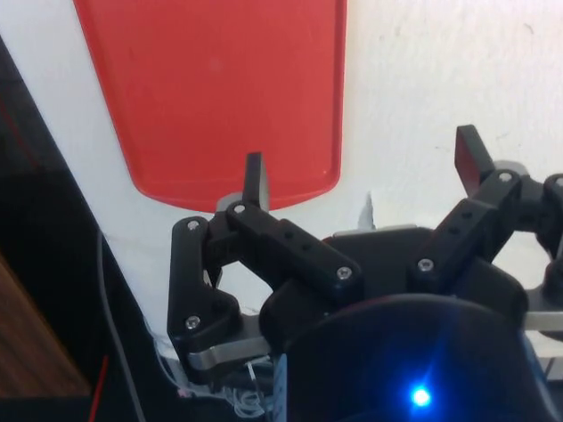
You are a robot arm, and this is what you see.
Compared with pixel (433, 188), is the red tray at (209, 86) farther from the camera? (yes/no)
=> No.
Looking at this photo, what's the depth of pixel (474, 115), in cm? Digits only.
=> 62.5
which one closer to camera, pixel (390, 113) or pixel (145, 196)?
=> pixel (390, 113)
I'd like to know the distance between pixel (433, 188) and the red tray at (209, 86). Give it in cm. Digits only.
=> 31.3
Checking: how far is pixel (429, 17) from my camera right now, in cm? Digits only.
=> 54.6
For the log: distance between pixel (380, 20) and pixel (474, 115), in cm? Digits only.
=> 16.5
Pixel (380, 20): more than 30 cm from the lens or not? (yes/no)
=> Yes.
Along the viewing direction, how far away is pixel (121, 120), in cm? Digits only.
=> 62.7
